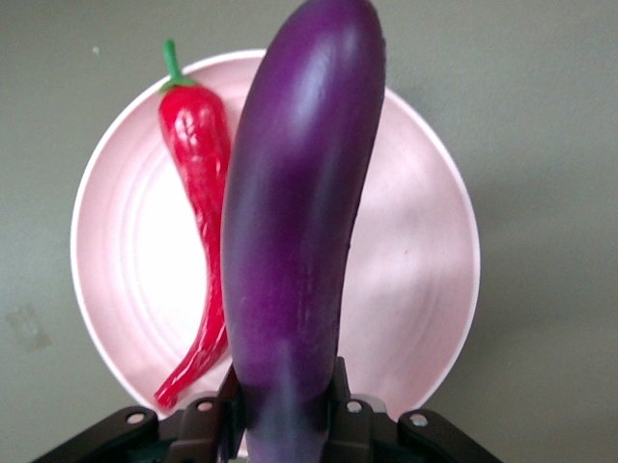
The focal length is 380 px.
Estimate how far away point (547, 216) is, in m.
0.178
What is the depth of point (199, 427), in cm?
10.2
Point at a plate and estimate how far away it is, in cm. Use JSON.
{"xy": [425, 279], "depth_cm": 17.7}
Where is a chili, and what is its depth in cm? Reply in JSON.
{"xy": [199, 194], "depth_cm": 17.5}
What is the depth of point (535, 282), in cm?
18.3
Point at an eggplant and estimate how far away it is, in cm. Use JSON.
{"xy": [294, 222], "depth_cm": 8.2}
